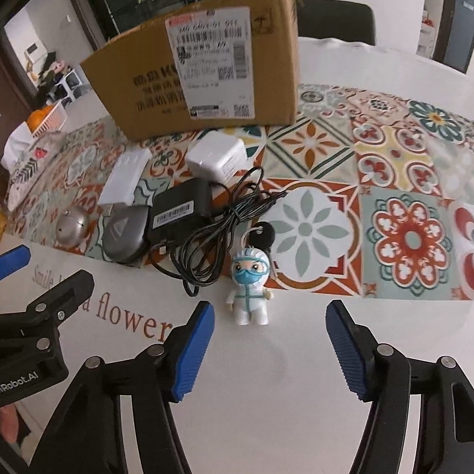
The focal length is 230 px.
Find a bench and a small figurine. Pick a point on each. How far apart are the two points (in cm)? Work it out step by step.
Bench: pixel (304, 399), depth ≈ 12.8 cm
Small figurine: pixel (249, 287), depth ≈ 14.3 cm
Gap in the image plane ≈ 8.5 cm
Depth gap = 14.3 - 12.8 = 1.5 cm
Total distance = sqrt(gap in the image plane^2 + depth gap^2) = sqrt(8.5^2 + 1.5^2) = 8.6 cm
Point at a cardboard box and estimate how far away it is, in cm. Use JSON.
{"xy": [199, 67], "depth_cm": 15.9}
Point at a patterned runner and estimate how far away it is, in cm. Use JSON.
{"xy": [408, 235], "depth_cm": 16.5}
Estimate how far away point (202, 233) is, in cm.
16.1
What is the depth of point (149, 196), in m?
0.213
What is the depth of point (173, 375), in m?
0.064
